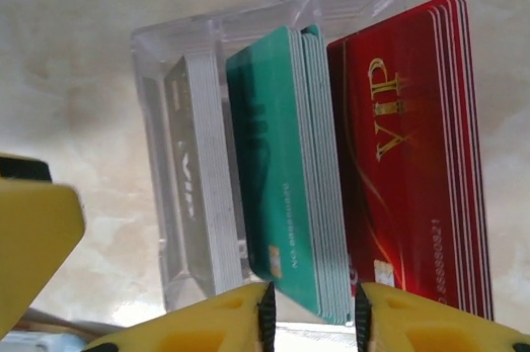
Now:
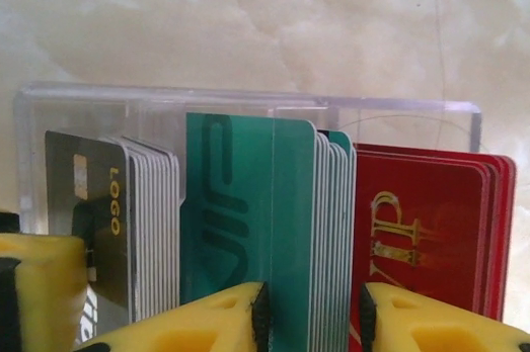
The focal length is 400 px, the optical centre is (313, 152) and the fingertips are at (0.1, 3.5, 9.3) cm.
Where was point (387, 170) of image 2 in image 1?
[373, 40]
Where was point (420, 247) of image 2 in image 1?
[402, 95]
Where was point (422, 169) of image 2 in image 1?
[393, 29]
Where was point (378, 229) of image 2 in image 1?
[375, 92]
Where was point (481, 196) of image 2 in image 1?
[435, 34]
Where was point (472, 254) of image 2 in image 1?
[437, 87]
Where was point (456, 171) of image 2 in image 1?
[415, 20]
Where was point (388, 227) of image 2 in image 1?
[381, 87]
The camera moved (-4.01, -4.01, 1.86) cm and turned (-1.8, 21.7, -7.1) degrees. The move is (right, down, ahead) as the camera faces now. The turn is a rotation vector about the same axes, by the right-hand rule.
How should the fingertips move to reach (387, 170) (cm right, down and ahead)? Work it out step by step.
Same point in image 1: (373, 40)
Lens distortion: small
Corrected for the turn = (373, 40) rotated by (1.8, -21.7, 7.1) degrees = (234, 24)
Disparity in x = 234 − 387 = -153 px
Pixels from centre = 234 − 313 = -79 px
Depth = (focal length × move right − pixels from centre × move ahead) ÷ disparity = (400 × (-4.01) − (-79) × 1.86) ÷ (-153) = (-1604 − (-146.94)) ÷ (-153) = -1457.06 ÷ (-153) = 9.5 cm
Right of the camera = (x − centre x) × depth ÷ focal length = (387 − 313) × 9.5 ÷ 400 = 1.8 cm
Down from the camera = (y − centre y) × depth ÷ focal length = (170 − 152) × 9.5 ÷ 400 = 0.4 cm
Offset = (right, down, depth) − fingertips = (1.8, 0.4, 9.5) − (0.1, 3.5, 9.3) = (1.7, -3.1, 0.2) cm
Would the fingertips close on that exact spot? no
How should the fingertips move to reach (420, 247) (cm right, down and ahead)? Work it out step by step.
Same point in image 1: (402, 95)
Lens distortion: small
Corrected for the turn = (402, 95) rotated by (1.8, -21.7, 7.1) degrees = (256, 85)
Disparity in x = 256 − 420 = -164 px
Pixels from centre = 256 − 313 = -57 px
Depth = (focal length × move right − pixels from centre × move ahead) ÷ disparity = (400 × (-4.01) − (-57) × 1.86) ÷ (-164) = (-1604 − (-106.02)) ÷ (-164) = -1497.98 ÷ (-164) = 9.1 cm
Right of the camera = (x − centre x) × depth ÷ focal length = (420 − 313) × 9.1 ÷ 400 = 2.4 cm
Down from the camera = (y − centre y) × depth ÷ focal length = (247 − 152) × 9.1 ÷ 400 = 2.2 cm
Offset = (right, down, depth) − fingertips = (2.4, 2.2, 9.1) − (0.1, 3.5, 9.3) = (2.3, -1.3, -0.2) cm
Would the fingertips close on that exact spot? maybe
